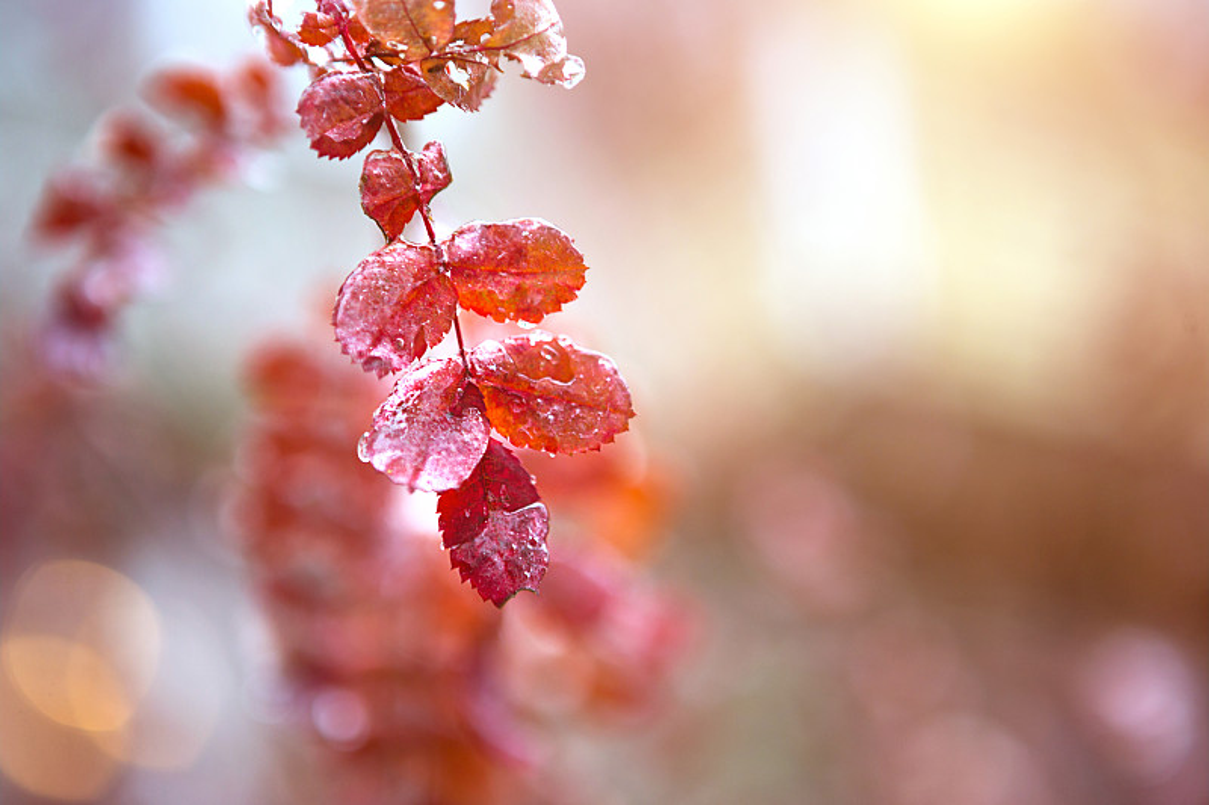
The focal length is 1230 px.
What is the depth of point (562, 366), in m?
0.161
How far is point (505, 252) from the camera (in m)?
0.161
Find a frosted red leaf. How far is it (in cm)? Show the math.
Location: (496, 527)
Opposite edges: (488, 443), (504, 603)
Span in the image = √((504 − 488)² + (603 − 443)²) = 161 px
Physical span ≈ 2.0 cm
Distance = focal length × physical span / span in the image = 1230 × 2.0 / 161 = 15.3 cm
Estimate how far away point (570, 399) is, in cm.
15.8
